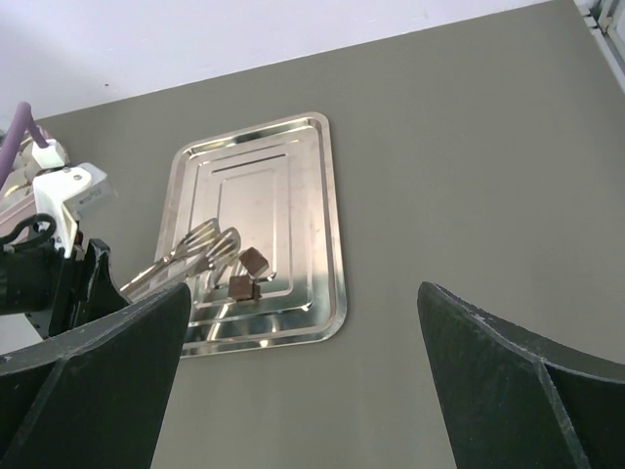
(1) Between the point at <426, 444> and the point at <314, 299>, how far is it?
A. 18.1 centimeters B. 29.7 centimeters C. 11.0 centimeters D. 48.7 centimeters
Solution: A
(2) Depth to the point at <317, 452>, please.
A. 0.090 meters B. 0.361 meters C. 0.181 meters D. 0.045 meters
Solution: B
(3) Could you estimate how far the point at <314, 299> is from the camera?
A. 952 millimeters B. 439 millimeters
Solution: B
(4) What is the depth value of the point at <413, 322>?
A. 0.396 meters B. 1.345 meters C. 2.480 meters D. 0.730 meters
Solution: A
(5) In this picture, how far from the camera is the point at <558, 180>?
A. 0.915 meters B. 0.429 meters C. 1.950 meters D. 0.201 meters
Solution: B
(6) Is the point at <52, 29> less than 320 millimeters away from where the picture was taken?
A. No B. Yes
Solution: A
